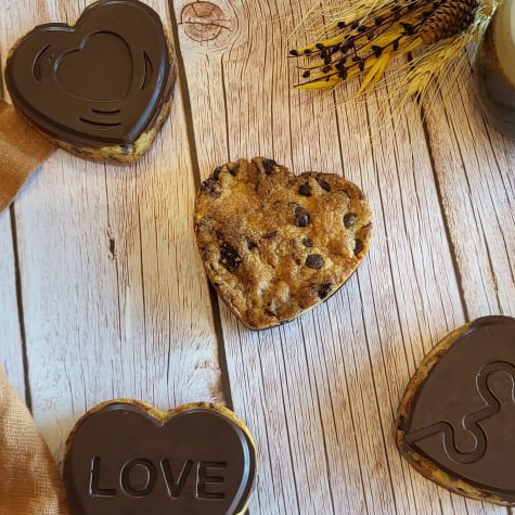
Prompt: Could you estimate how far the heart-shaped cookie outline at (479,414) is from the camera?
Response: 410 mm.

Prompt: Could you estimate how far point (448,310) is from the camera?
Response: 445 mm.

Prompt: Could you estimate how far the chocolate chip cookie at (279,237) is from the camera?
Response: 425 mm.

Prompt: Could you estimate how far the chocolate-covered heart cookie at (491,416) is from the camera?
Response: 409 mm.

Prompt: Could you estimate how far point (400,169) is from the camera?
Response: 458 mm.

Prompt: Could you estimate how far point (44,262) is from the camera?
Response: 443 mm.

